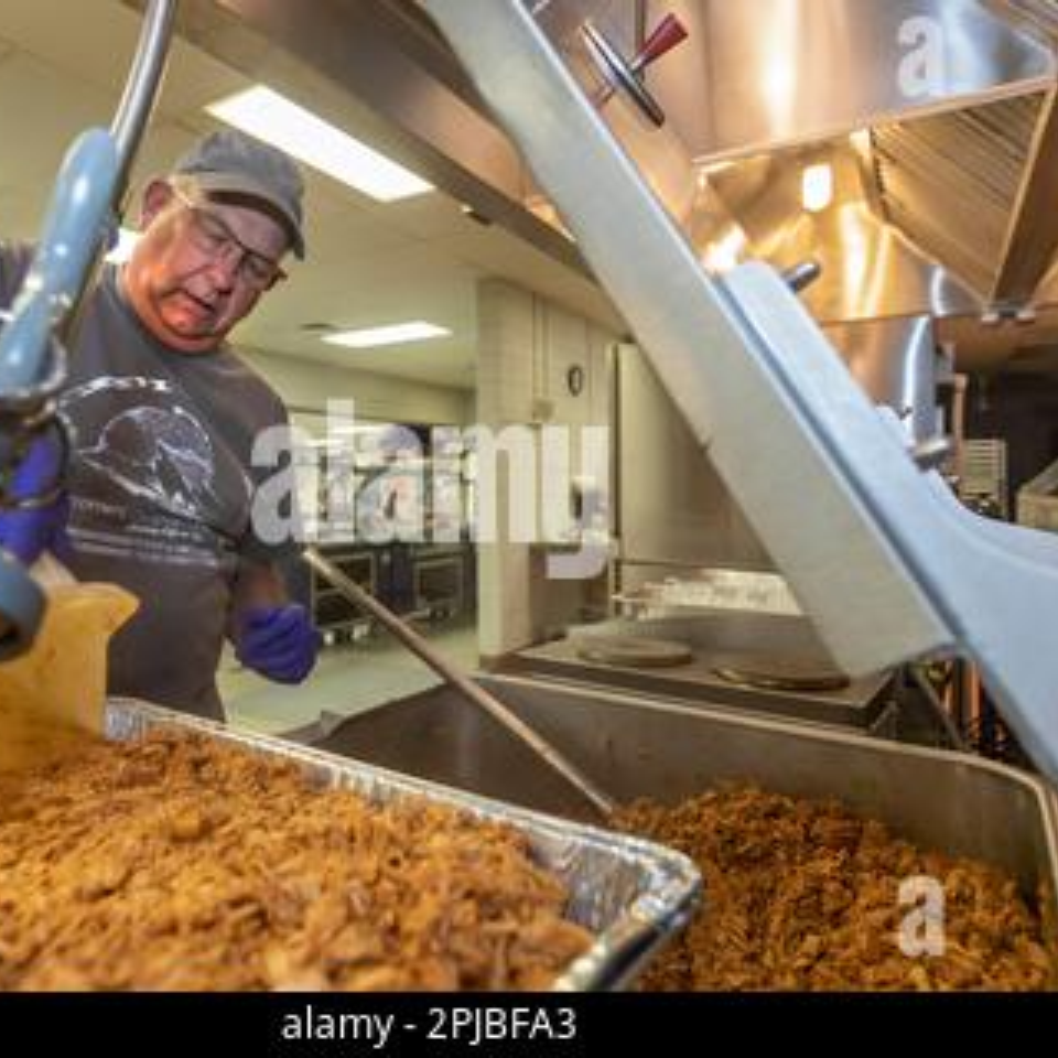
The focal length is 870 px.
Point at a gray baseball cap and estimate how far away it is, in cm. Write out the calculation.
Position in the image: (249, 176)
Edge pixels: (200, 143), (302, 213)
Size in the image = √((302 − 200)² + (213 − 143)²) = 124 px
Real size ≈ 16.2 cm
Depth = focal length × real size ÷ size in the image = 870 × 16.2 ÷ 124 = 113.7 cm
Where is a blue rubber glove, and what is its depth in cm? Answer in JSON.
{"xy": [8, 520], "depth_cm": 70.2}
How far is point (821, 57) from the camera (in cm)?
115.4
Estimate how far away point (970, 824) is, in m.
0.905
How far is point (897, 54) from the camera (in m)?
1.092
